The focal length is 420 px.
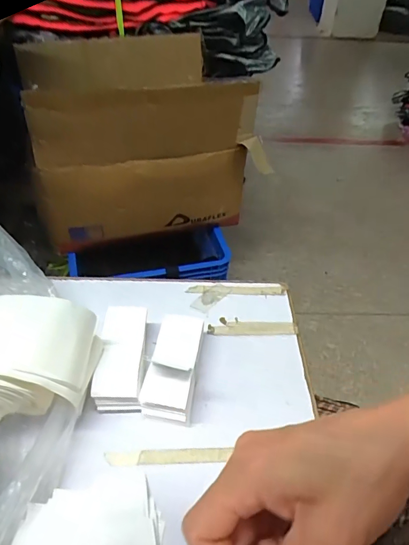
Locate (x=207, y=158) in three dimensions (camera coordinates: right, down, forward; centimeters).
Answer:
(0.8, -26.8, 98.2)

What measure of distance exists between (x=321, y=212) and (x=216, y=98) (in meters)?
0.972

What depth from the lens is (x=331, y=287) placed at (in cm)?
145.8

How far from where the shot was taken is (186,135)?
0.972 m

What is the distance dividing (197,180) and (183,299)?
0.699 meters

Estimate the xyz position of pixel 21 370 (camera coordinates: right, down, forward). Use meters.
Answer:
(-0.105, 0.056, 0.240)

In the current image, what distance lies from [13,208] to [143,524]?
132.7 cm

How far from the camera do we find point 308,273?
1478 millimetres

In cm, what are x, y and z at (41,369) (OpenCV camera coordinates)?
(-9.6, 5.7, 24.7)

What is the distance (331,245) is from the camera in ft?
5.203

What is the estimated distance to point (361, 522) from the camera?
0.560 feet

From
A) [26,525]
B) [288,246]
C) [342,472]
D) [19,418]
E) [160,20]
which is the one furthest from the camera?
[288,246]

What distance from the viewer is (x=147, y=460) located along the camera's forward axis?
0.272 metres

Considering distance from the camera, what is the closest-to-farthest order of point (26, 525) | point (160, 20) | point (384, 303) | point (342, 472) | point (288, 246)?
point (342, 472)
point (26, 525)
point (160, 20)
point (384, 303)
point (288, 246)

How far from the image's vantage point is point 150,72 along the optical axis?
1.175 meters

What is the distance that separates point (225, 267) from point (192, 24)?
72.7cm

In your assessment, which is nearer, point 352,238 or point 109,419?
point 109,419

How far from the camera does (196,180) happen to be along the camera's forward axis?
102.2 cm

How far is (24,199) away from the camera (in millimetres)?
1364

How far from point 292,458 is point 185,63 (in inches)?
46.67

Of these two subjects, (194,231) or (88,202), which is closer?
(88,202)

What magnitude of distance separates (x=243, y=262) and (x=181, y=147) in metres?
0.547

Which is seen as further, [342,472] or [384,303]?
[384,303]
